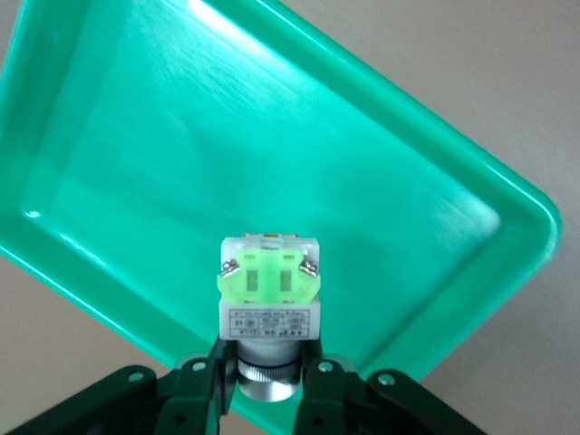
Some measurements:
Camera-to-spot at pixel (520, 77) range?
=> The camera is 7.7 inches from the spot at pixel (520, 77).
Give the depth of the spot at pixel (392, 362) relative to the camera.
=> Roughly 10.1 inches.
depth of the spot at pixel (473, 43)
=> It's 7.7 inches away.
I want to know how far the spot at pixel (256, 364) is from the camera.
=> Maybe 5.1 inches.
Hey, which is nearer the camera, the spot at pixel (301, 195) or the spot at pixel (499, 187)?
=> That's the spot at pixel (499, 187).
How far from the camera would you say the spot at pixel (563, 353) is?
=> About 9.6 inches.
